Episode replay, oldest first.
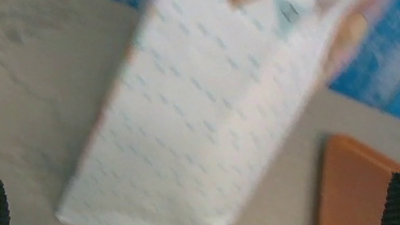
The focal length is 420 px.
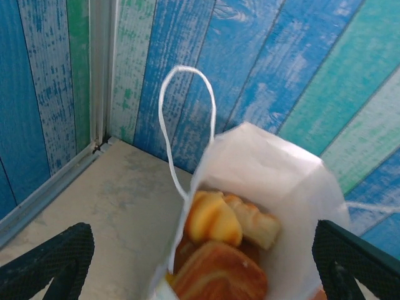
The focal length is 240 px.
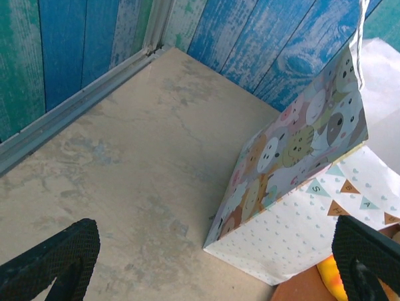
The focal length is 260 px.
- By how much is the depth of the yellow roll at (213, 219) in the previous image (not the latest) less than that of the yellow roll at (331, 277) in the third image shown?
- 86mm
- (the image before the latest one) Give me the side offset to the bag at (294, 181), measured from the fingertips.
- Right 125mm
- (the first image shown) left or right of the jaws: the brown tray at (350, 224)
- Right
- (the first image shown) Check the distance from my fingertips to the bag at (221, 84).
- Around 101mm
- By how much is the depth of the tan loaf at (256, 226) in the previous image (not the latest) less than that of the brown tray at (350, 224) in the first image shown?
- 70mm
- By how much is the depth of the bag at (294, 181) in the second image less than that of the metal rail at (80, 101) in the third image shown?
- 109mm
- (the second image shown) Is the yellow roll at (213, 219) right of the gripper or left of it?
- Right
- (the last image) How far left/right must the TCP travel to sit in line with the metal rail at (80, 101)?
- Left 232mm
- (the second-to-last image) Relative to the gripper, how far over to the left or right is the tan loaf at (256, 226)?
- Right 72mm
